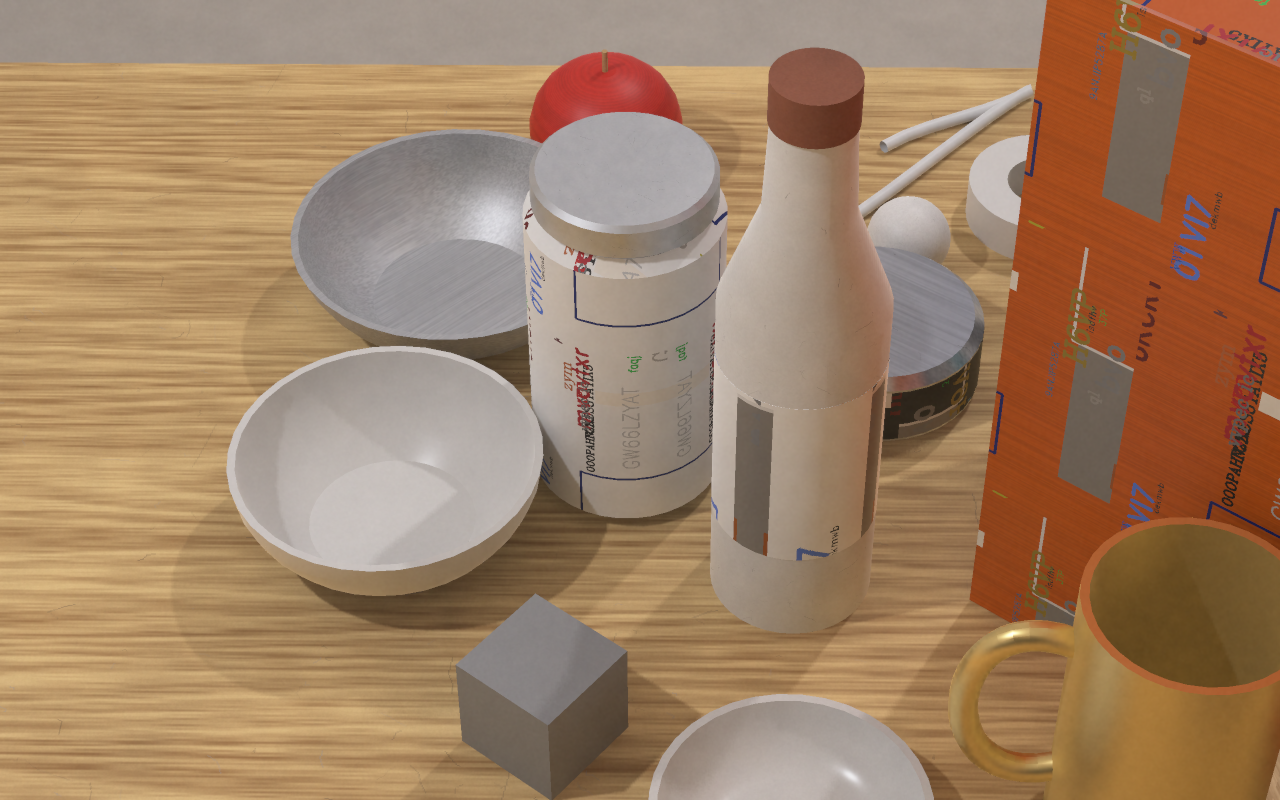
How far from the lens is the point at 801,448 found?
86.0cm

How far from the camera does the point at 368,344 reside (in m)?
1.040

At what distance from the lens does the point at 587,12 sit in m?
2.597

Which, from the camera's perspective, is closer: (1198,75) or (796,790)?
(1198,75)

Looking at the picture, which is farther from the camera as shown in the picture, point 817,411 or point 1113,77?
point 817,411

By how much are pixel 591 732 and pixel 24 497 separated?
0.842 ft

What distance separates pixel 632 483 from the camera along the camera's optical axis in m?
0.948

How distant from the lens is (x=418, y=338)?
3.230 feet

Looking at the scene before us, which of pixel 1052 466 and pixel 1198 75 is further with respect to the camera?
pixel 1052 466

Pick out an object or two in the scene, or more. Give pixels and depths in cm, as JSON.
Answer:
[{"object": "mug", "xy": [1175, 630], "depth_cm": 84.7}, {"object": "bowl", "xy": [423, 241], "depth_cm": 107.9}]

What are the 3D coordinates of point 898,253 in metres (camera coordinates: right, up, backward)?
(0.105, 0.059, -1.026)

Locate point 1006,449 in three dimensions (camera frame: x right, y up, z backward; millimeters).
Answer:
(127, -17, -876)

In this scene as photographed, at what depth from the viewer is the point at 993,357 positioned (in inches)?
40.66

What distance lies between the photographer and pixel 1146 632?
2.780 feet

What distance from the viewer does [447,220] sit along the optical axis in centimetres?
108.2

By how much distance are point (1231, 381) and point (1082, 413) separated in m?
0.065

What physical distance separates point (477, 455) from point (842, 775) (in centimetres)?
20.0

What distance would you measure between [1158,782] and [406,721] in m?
0.267
